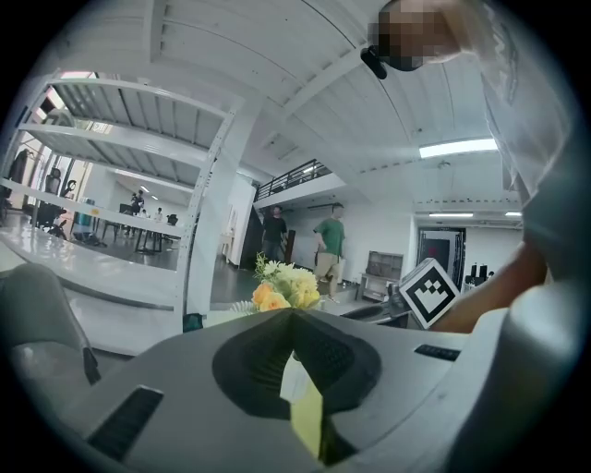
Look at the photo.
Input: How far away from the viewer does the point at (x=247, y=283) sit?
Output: About 2.33 meters
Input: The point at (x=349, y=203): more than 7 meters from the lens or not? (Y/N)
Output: N
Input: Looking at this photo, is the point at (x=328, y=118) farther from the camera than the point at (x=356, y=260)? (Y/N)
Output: N
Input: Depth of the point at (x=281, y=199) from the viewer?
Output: About 4.95 meters
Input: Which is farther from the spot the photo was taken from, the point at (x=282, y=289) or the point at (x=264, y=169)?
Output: The point at (x=264, y=169)
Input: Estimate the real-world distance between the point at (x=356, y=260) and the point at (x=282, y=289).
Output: About 3.86 meters
